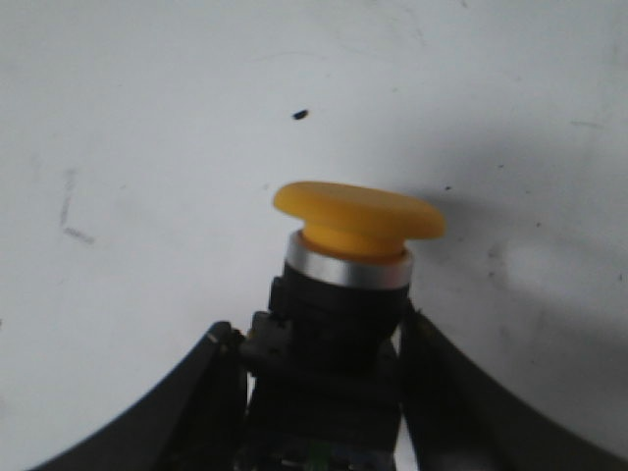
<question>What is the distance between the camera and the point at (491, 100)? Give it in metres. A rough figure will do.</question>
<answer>0.16 metres</answer>
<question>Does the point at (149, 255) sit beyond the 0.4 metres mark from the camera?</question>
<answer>no</answer>
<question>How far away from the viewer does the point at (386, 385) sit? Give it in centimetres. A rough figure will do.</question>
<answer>10 centimetres</answer>
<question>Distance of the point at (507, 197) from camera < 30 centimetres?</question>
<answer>yes</answer>
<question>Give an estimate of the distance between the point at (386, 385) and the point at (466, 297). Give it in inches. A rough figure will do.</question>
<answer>3 inches</answer>
